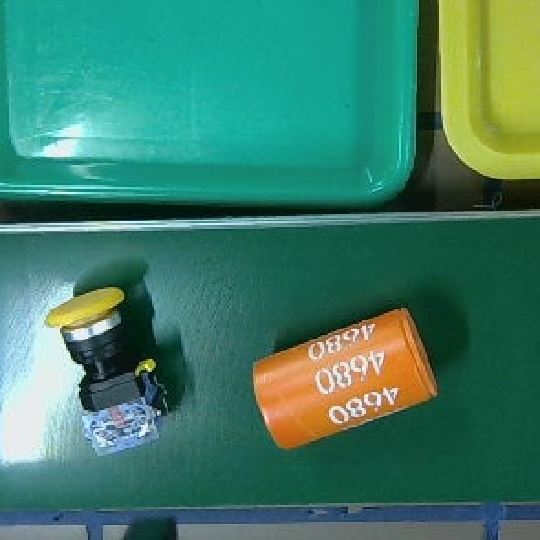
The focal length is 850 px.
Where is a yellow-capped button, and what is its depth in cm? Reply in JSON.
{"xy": [83, 308], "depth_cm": 41.6}
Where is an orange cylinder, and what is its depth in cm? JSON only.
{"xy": [359, 372], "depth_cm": 40.6}
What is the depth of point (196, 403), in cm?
44.1
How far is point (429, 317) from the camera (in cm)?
43.1
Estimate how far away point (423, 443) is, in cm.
44.1
